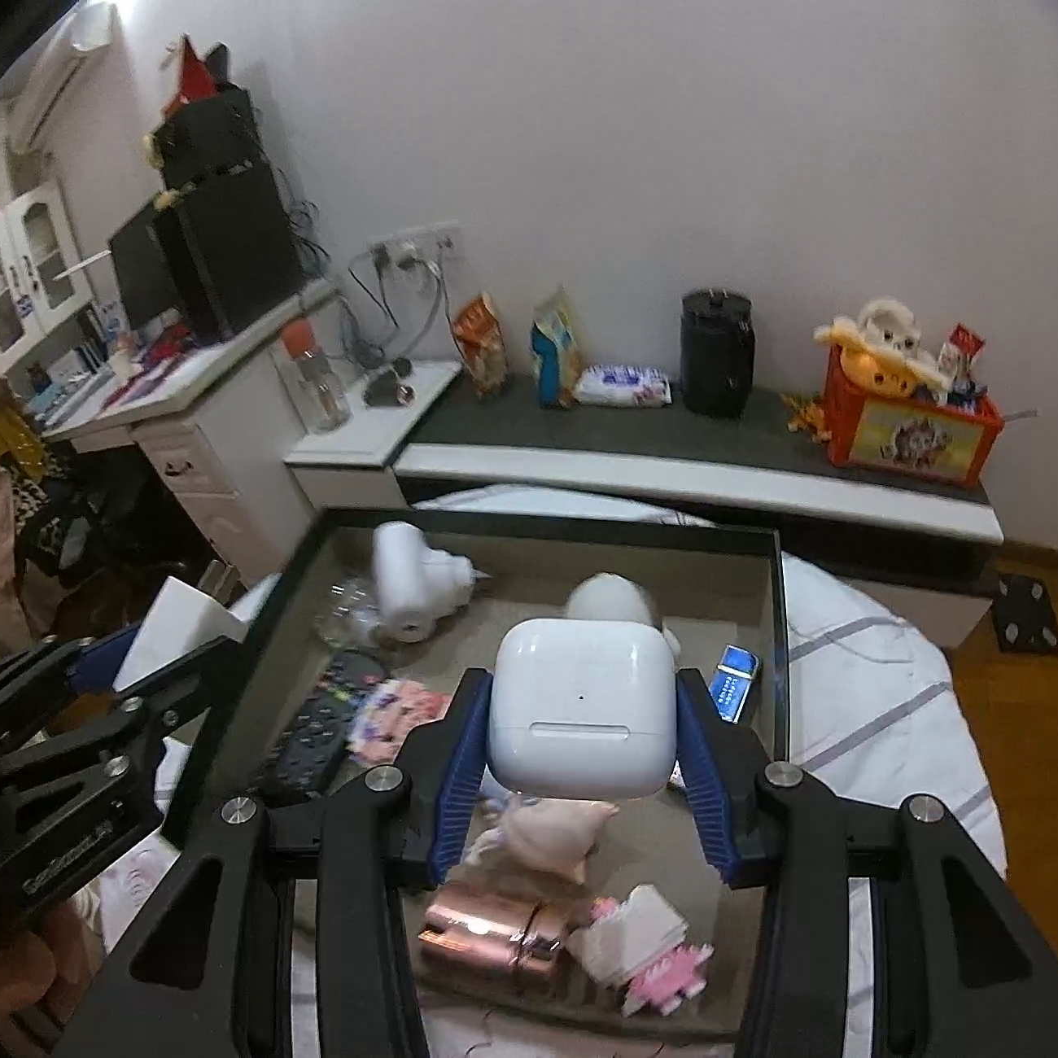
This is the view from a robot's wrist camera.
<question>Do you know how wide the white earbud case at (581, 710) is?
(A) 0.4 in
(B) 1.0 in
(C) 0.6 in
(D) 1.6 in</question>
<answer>D</answer>
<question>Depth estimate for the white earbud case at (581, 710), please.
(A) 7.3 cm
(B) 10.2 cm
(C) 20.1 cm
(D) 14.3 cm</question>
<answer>B</answer>
